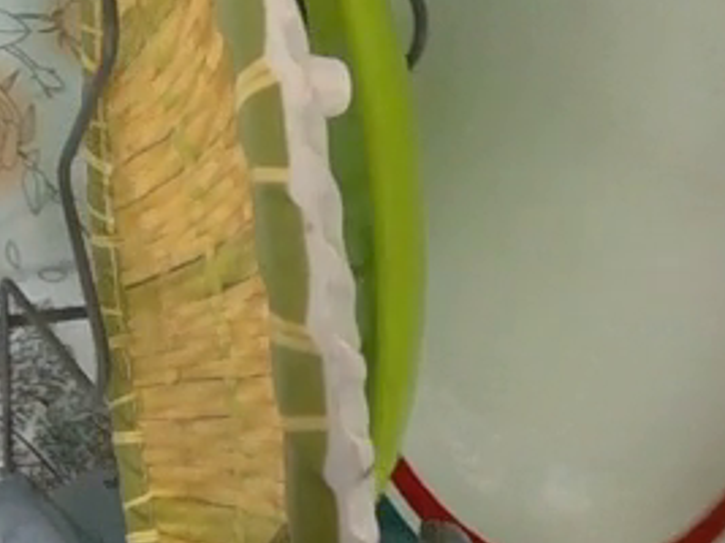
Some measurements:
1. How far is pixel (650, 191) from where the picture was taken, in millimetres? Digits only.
209
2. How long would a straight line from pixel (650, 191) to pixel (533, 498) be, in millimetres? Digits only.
71
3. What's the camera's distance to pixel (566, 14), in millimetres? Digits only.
222
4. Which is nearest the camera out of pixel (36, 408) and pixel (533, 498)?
pixel (533, 498)
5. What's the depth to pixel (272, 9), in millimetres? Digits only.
111
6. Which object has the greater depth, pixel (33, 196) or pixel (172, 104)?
pixel (33, 196)
